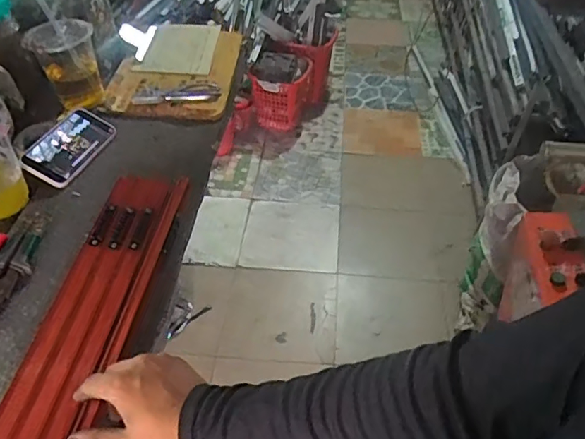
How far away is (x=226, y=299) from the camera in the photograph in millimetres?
1954

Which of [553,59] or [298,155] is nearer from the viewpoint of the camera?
[553,59]

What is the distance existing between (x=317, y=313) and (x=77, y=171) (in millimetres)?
1239

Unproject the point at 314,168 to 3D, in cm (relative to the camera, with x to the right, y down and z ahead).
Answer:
(10.8, -25.2, 252.3)

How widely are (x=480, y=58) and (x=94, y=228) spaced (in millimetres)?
2330

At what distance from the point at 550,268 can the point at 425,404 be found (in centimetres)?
84.2

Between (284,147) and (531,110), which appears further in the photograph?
(284,147)

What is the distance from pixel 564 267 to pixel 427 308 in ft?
3.15

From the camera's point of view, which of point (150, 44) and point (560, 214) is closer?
point (150, 44)

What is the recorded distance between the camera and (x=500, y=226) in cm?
156.5

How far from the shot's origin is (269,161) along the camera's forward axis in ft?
8.30

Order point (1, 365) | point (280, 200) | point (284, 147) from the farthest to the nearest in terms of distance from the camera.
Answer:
point (284, 147), point (280, 200), point (1, 365)

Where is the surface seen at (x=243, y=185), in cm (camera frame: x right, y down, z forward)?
(-23.2, -16.1, 240.9)

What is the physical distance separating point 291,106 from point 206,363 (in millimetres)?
1366

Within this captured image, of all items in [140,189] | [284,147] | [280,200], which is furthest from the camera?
[284,147]

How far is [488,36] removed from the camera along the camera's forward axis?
94.00 inches

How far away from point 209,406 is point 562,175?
147.6 centimetres

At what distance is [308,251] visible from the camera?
215.0 centimetres

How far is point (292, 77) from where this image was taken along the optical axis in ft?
7.91

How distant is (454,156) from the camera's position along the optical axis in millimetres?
2649

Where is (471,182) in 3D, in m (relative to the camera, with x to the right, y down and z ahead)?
(0.884, -0.183, 2.521)

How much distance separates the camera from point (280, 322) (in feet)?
6.20

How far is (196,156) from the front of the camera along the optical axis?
0.89 metres
